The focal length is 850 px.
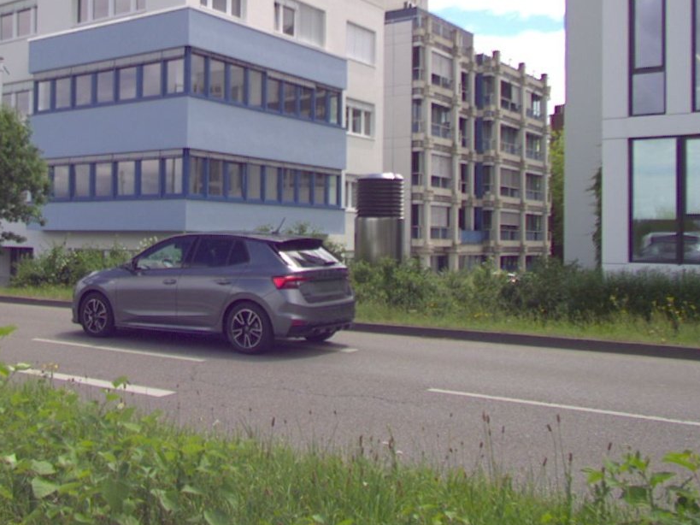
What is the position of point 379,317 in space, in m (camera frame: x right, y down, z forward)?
(0.30, 0.58, 9.67)

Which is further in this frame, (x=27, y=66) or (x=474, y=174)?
(x=474, y=174)

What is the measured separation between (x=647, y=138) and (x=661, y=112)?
65cm

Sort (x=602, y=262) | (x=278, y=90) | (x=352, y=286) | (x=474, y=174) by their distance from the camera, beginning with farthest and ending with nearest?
1. (x=474, y=174)
2. (x=278, y=90)
3. (x=602, y=262)
4. (x=352, y=286)

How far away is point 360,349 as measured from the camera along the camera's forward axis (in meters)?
10.8

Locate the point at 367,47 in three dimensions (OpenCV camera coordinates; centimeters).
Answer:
(83, -1062, 4383)

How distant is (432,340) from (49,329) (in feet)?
18.3

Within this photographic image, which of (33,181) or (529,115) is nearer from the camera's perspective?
(33,181)

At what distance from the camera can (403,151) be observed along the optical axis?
5978 centimetres

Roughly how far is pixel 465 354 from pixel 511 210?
67.8 m

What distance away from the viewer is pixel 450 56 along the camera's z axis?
64.1m

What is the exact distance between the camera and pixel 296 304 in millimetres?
9847

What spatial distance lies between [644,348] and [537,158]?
74.0 m

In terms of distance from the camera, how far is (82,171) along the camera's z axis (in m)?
37.0

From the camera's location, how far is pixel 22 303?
16169 millimetres

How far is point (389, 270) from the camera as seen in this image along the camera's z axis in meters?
10.0

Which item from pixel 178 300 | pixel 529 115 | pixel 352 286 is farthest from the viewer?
pixel 529 115

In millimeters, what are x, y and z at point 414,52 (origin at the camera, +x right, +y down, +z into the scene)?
(4406, -14283, 60901)

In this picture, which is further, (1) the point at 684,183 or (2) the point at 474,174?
(2) the point at 474,174

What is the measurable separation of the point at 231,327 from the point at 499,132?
209ft

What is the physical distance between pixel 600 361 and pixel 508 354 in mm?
976

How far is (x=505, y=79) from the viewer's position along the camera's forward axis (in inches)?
2966

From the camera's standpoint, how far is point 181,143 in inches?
1185
